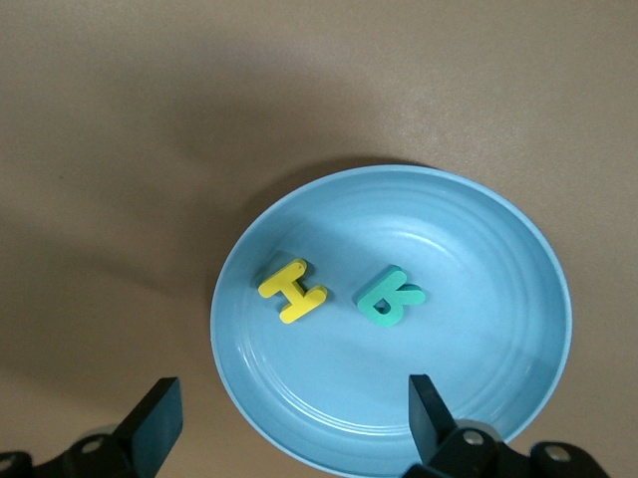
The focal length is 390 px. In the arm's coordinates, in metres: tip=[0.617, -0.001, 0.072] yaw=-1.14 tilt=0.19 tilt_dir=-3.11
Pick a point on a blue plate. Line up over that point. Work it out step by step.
Blue plate: pixel (317, 380)
Going straight down, the gripper lands at: (309, 311)
Gap right in the image ~ 0.004 m
Gap up in the image ~ -0.053 m
Image right, in the arm's axes = (cos(yaw), sin(yaw)) = (cos(-1.14), sin(-1.14)) = (0.418, -0.909)
Image up, in the arm's axes = (-sin(yaw), cos(yaw)) = (0.909, 0.418)
Move = gap right * image right + gap up * image up = 0.004 * (0.418, -0.909) + (-0.053) * (0.909, 0.418) = (-0.047, -0.026) m
New position = tip + move = (0.617, -0.001) + (-0.047, -0.026) = (0.570, -0.027) m
Length of the move = sqrt((-0.047)**2 + (-0.026)**2) = 0.054 m
Already lined up (within 0.02 m)? 0.054 >= 0.02, so no
